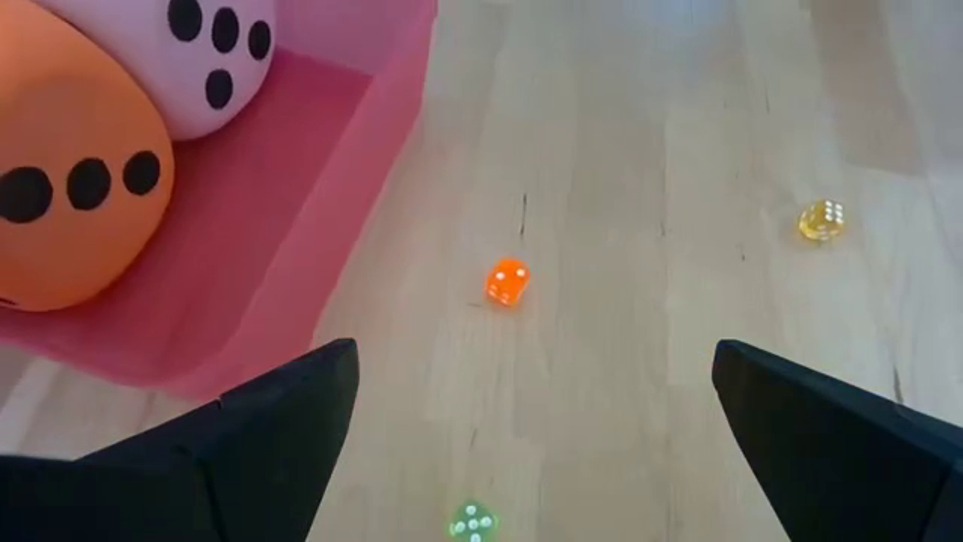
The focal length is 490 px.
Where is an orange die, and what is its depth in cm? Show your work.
Position in the image: (506, 283)
Endpoints: (496, 302), (517, 260)
Size in the image = sqrt((517 - 496)^2 + (302 - 260)^2) = 47 px
Physical size ≈ 2.0 cm
Depth = focal length * physical size / size in the image = 490 * 2.0 / 47 = 20.9 cm
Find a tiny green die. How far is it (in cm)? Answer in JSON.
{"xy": [476, 520], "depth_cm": 16.7}
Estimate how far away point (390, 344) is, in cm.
19.3
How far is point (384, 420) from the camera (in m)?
0.179
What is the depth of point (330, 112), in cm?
24.6
